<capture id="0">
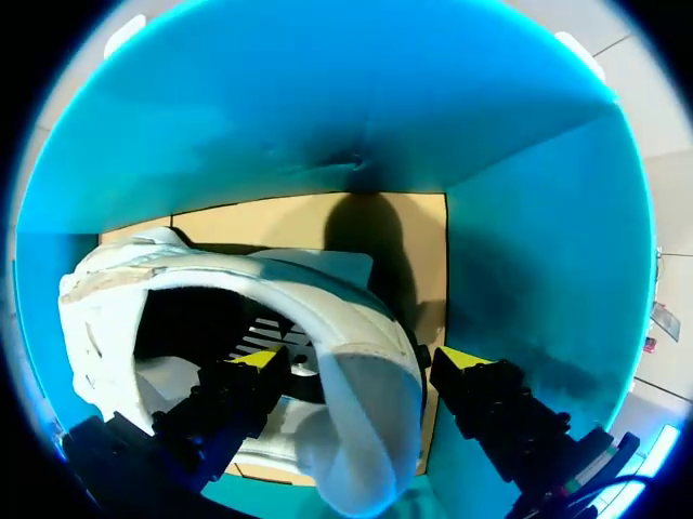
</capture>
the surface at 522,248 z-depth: 8.0 centimetres.
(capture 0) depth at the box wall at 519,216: 7.9 centimetres.
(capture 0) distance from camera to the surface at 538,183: 6.4 centimetres.
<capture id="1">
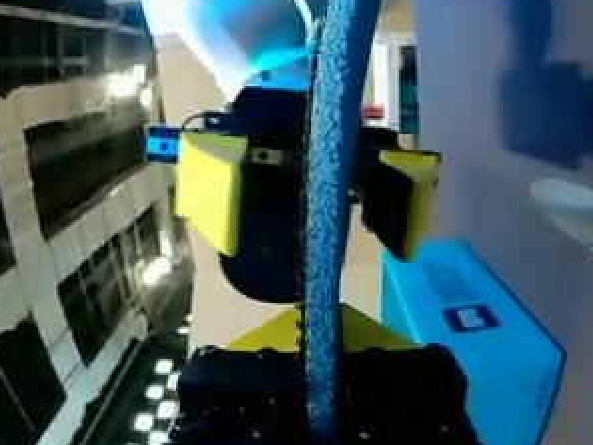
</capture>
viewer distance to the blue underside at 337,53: 5.7 centimetres.
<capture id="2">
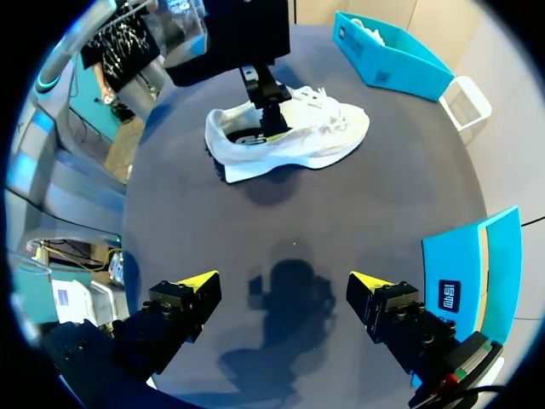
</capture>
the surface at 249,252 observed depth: 27.6 centimetres.
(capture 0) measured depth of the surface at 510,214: 8.6 centimetres.
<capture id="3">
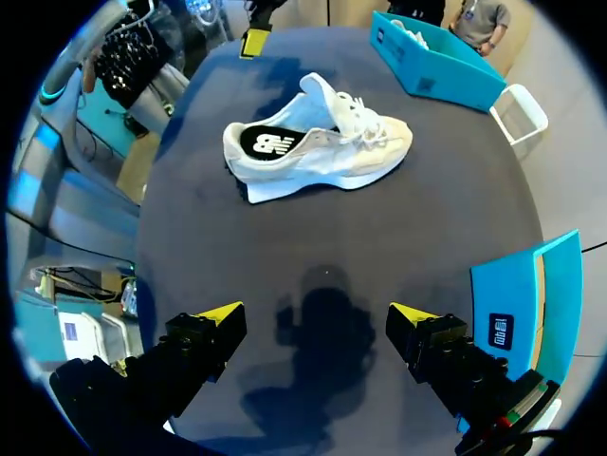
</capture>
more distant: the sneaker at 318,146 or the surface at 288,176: The surface at 288,176.
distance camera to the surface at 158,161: 34.7 centimetres.
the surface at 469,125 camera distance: 33.7 centimetres.
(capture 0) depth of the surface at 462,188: 12.5 centimetres.
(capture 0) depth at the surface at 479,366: 7.6 centimetres.
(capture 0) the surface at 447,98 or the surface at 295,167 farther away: The surface at 295,167.
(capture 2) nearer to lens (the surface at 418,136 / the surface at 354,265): The surface at 354,265.
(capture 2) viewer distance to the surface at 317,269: 26.6 centimetres.
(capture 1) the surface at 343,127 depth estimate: 6.2 centimetres.
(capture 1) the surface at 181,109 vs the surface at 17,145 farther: The surface at 17,145.
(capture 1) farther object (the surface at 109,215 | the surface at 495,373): The surface at 109,215.
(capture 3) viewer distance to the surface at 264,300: 26.9 centimetres.
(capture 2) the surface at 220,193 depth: 30.3 centimetres.
